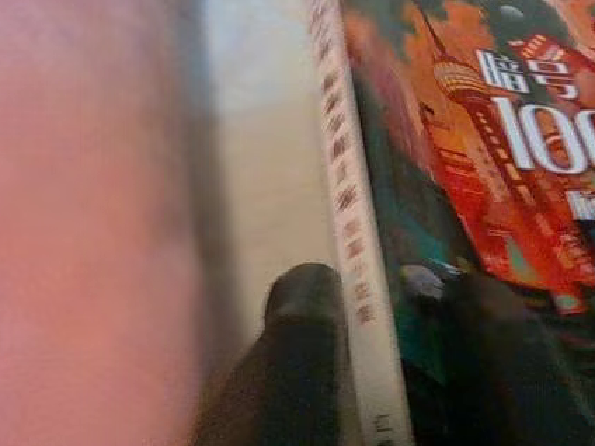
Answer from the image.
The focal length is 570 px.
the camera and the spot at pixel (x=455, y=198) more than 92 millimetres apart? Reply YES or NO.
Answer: YES.
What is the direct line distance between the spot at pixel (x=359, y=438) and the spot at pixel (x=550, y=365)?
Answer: 30 millimetres.
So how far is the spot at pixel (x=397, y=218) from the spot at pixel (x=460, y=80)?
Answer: 60 millimetres.
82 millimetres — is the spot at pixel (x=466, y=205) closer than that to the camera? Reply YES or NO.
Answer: NO.
